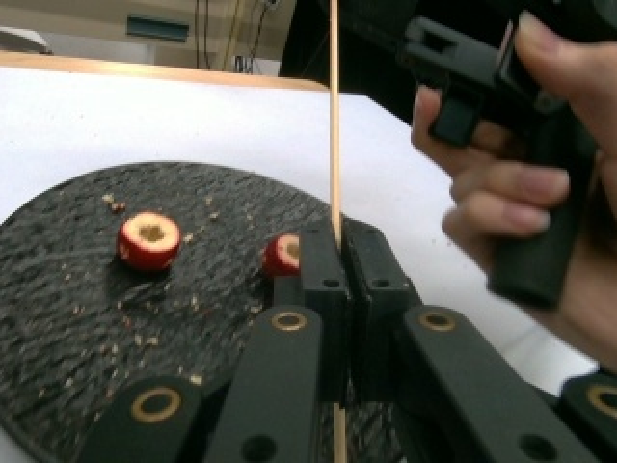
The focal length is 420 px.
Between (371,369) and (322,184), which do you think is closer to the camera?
(371,369)

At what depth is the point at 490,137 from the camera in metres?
0.183

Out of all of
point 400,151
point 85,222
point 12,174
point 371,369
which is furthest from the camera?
point 400,151

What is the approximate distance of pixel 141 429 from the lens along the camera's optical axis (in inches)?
2.01

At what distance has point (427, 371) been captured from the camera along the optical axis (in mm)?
61

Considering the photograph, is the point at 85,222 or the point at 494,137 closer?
the point at 494,137

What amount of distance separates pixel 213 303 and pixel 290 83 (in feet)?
1.559

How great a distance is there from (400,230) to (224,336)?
195 millimetres

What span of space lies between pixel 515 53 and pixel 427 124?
44 millimetres

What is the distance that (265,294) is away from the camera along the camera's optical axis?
0.714 feet

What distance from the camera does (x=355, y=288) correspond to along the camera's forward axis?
0.274ft

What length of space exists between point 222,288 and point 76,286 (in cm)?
6.7

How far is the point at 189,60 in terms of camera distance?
4.900 ft

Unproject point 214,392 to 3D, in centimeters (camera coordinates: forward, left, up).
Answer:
(6.5, 1.5, -2.6)

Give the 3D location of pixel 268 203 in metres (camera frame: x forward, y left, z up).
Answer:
(0.272, 0.026, 0.018)

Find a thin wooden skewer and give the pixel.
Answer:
(332, 116)

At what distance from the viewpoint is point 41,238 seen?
183 mm

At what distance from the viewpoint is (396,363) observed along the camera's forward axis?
7.5cm
